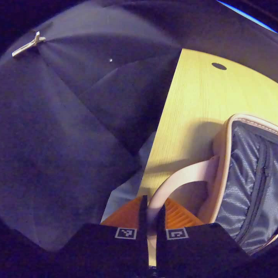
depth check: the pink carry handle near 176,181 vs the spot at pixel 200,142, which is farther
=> The spot at pixel 200,142
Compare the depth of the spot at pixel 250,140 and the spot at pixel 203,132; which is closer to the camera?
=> The spot at pixel 250,140
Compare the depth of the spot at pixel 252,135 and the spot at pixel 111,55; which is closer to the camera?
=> The spot at pixel 252,135
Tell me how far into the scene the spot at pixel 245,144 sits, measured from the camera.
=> 4.9 inches
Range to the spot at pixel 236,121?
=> 5.0 inches
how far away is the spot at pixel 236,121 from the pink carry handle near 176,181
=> 4.8 inches
